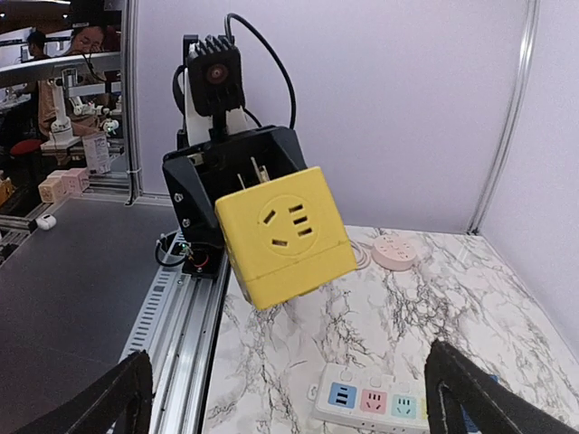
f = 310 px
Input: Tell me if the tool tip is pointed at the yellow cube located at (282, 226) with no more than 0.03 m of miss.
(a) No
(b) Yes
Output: (b) Yes
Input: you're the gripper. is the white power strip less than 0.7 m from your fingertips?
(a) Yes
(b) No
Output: (a) Yes
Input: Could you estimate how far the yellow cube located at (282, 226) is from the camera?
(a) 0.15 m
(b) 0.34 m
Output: (a) 0.15 m
